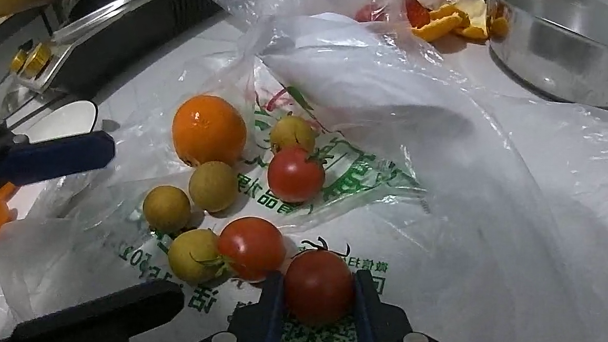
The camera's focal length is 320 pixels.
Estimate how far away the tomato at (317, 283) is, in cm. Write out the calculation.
Physical size ≈ 2.8 cm
Edge pixels: (313, 249), (323, 325)
Size in the image = √((323 - 313)² + (325 - 249)²) = 77 px
Distance from the camera = focal length × physical size / size in the image = 320 × 2.8 / 77 = 11.6 cm
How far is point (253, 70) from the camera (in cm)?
15.6
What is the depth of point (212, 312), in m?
0.131
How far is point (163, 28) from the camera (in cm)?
35.8
